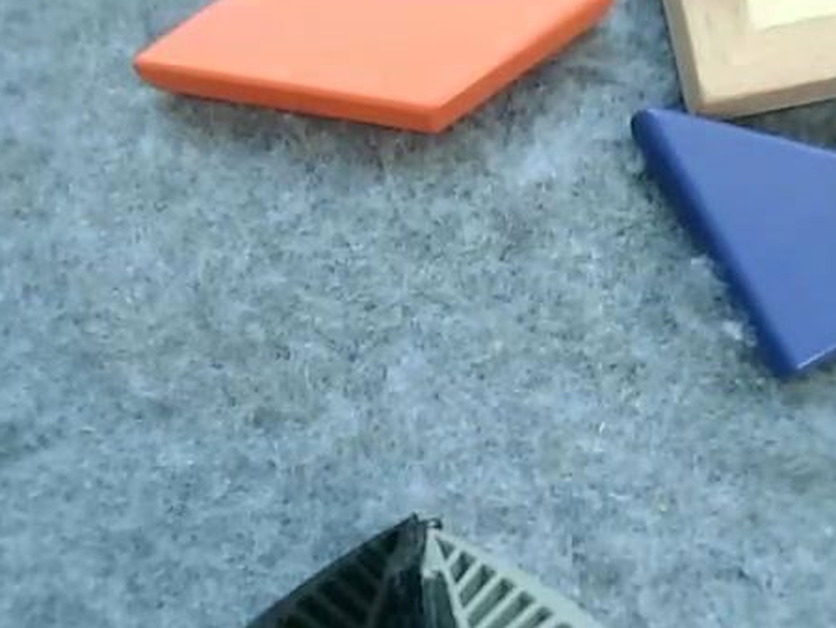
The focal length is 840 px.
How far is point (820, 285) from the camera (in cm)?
12.0
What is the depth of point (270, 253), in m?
0.14
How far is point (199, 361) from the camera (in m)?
0.14
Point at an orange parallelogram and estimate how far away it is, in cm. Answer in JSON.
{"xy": [374, 45], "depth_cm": 12.6}
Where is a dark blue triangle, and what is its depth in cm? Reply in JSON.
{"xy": [831, 231], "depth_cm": 12.0}
